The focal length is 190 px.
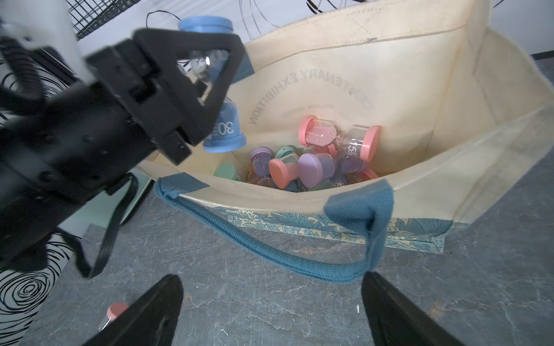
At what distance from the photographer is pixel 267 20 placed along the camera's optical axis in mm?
395

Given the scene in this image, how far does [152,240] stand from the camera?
46.4 centimetres

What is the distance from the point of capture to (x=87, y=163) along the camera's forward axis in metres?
0.115

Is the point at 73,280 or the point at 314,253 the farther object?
the point at 73,280

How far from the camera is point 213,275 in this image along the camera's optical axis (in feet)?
1.175

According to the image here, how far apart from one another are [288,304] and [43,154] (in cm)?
30.5

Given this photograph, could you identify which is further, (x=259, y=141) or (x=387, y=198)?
(x=259, y=141)

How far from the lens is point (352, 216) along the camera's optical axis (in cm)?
10.9

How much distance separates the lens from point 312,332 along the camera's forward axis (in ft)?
0.857

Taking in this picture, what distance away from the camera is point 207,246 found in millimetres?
393

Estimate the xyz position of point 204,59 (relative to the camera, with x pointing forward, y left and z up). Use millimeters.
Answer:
(148, 51, 80)

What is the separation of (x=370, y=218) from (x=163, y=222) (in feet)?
1.634

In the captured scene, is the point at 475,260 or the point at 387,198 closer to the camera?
the point at 387,198

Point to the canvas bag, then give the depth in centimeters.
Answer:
(420, 90), 18.9 centimeters

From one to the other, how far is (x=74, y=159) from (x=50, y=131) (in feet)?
0.053

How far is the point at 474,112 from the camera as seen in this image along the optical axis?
132 mm

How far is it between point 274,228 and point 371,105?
23.7 centimetres

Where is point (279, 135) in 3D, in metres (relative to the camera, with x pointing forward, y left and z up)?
(0.326, -0.013, 0.058)
